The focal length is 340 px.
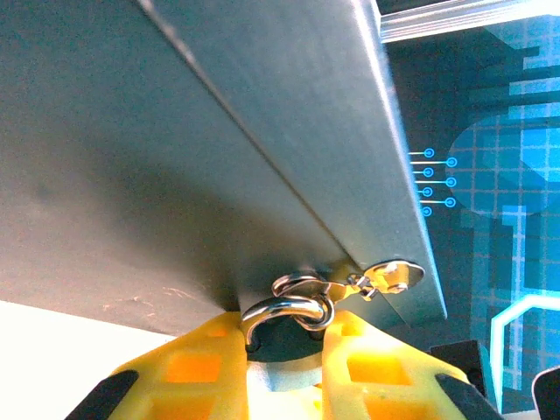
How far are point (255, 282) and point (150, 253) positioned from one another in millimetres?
26

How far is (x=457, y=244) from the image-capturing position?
1.974 feet

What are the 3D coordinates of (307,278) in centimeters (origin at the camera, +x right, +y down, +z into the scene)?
(0.6, 1.6, 7.7)

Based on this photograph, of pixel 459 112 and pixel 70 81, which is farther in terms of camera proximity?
pixel 459 112

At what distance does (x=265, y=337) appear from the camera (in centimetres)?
8.0

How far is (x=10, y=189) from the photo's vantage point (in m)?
0.048

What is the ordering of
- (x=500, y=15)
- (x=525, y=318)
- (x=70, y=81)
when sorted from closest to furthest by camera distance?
(x=70, y=81) → (x=525, y=318) → (x=500, y=15)

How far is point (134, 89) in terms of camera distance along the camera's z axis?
36 mm

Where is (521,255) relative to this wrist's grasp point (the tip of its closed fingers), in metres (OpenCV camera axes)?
(0.399, 0.043, 0.464)

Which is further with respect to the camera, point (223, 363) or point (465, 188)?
point (465, 188)

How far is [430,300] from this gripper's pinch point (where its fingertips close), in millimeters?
50

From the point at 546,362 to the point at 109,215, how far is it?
69.2 centimetres

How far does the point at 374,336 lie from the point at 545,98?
683 mm

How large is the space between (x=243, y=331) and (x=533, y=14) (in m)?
0.757

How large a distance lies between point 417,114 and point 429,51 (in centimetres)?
12.6

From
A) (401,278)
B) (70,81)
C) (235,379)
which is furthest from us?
(401,278)

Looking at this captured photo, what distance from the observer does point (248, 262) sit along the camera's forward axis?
7.3 centimetres

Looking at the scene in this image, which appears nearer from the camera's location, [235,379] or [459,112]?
[235,379]

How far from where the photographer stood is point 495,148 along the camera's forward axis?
1.934 feet

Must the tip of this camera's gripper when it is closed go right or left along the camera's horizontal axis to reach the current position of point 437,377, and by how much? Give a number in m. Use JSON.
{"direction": "right", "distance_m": 0.027}

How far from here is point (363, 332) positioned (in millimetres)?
76

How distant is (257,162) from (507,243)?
0.651 metres

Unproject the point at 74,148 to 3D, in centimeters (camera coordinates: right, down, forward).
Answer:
(-2.6, -0.8, 4.2)

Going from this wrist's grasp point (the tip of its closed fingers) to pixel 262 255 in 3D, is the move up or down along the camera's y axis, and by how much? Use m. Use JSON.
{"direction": "up", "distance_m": 0.025}

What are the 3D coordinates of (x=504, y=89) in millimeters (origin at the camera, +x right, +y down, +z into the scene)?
(394, -210, 592)

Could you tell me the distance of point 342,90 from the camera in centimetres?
3.8

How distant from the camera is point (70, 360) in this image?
0.134 metres
